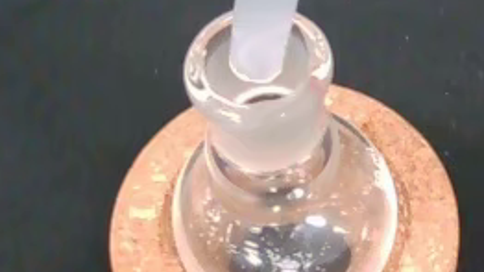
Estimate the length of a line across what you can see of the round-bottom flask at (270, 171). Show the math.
True size ≈ 4.5 cm
Opposite edges: (183, 169), (387, 174)
Size in the image = √((387 − 183)² + (174 − 169)²) = 204 px
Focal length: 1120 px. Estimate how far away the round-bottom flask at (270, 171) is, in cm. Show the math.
Distance from the camera = focal length × true size / size in the image = 1120 × 4.5 / 204 = 24.7 cm
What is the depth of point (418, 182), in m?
0.26
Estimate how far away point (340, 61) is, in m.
0.31
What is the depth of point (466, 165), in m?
0.29
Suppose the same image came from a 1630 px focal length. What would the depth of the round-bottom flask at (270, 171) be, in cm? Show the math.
Distance from the camera = focal length × true size / size in the image = 1630 × 4.5 / 204 = 36.0 cm
